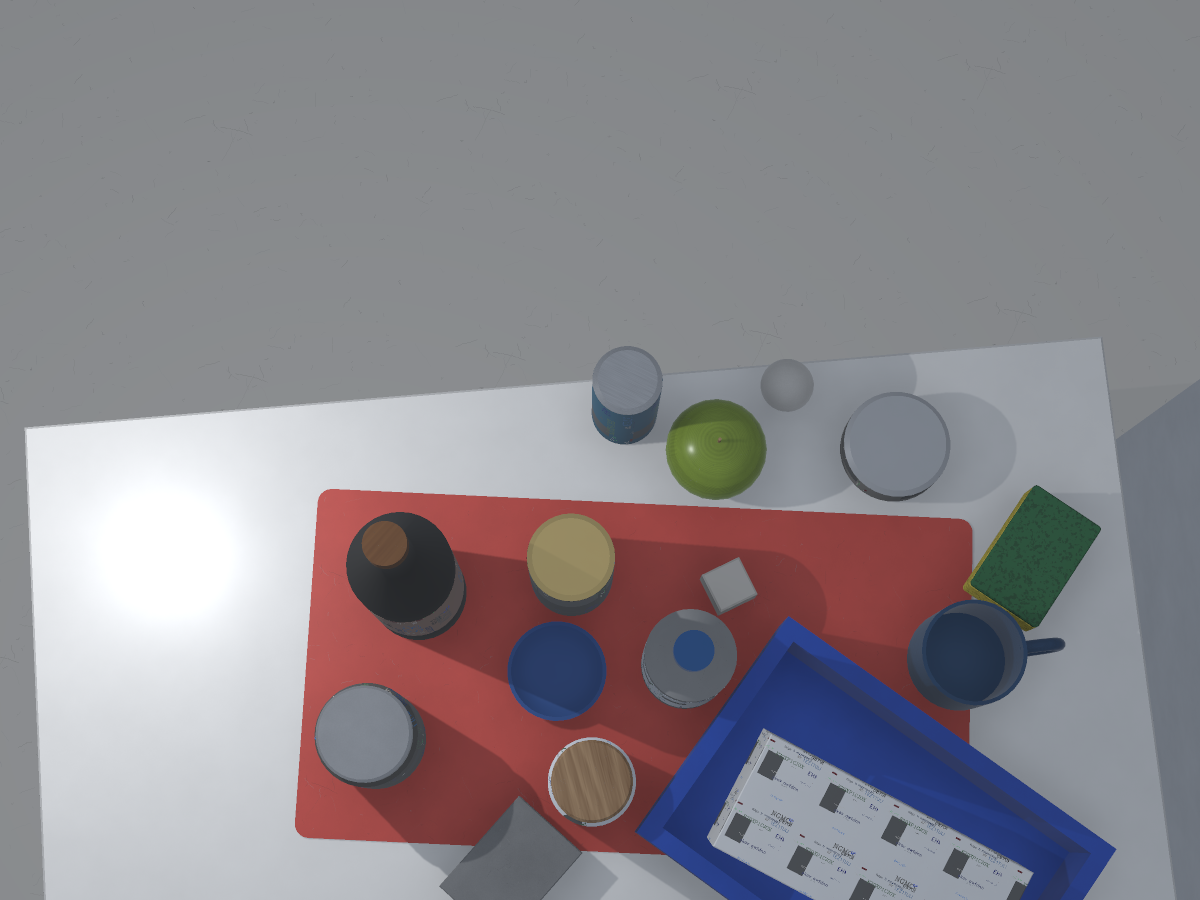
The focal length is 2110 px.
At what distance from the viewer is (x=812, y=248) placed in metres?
2.702

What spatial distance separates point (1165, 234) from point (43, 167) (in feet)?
4.746

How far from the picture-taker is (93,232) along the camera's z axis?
2.698 meters

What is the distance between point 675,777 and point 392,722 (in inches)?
8.55

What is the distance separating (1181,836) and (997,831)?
2.085 feet

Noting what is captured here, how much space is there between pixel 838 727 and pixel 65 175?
58.22 inches

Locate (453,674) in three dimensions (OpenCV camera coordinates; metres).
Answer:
(-0.116, 0.179, 1.675)

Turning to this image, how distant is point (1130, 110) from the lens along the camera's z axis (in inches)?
107.81

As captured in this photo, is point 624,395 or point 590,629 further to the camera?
point 590,629

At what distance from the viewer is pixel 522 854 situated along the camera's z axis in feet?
5.329

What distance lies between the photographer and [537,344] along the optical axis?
2677 mm

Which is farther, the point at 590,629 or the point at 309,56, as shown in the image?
the point at 309,56

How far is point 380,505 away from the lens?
1698mm

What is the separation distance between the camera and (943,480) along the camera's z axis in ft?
5.599

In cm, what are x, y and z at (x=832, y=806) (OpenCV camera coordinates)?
(17.1, 26.3, 155.3)

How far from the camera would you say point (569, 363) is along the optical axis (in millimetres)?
2673

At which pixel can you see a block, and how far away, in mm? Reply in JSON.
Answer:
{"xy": [728, 586], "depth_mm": 1656}

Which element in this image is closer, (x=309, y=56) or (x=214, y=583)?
(x=214, y=583)
